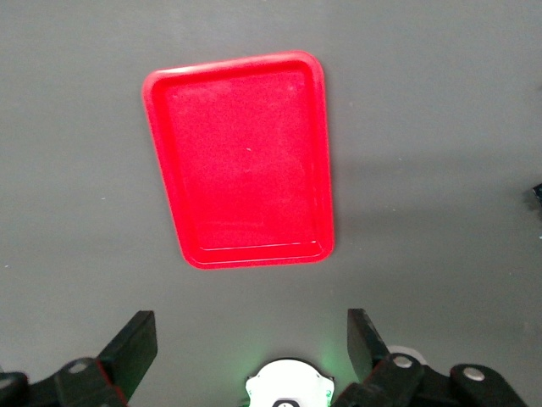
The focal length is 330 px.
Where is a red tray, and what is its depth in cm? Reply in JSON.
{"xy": [240, 162], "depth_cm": 53.3}
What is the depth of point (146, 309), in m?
0.659
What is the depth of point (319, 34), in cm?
45.7
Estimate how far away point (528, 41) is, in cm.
44.2
